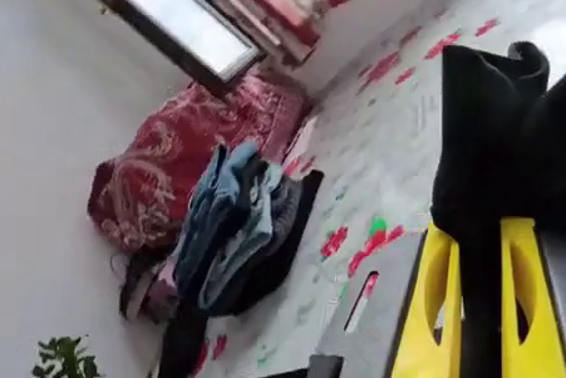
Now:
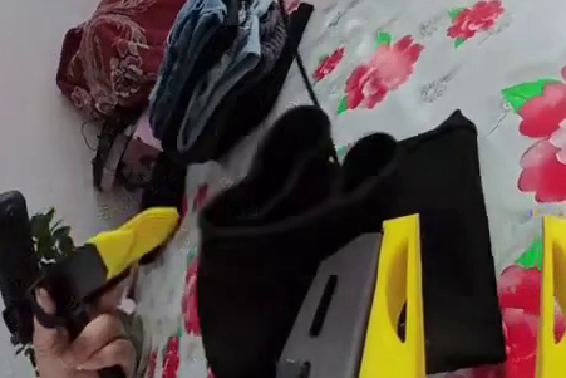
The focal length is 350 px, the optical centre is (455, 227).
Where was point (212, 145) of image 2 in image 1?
[231, 304]
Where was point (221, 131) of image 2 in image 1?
[238, 293]
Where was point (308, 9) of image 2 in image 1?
[318, 176]
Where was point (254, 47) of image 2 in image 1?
[265, 225]
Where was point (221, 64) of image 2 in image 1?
[236, 239]
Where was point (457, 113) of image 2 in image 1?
hidden
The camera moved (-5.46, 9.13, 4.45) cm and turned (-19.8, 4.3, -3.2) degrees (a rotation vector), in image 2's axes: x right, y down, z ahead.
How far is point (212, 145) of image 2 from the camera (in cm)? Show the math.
Same point in image 1: (231, 304)
Lens distortion: too large to triangulate
Depth: about 66.3 cm
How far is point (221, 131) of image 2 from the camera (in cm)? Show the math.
Same point in image 1: (238, 293)
Lens distortion: too large to triangulate
Depth: about 64.6 cm
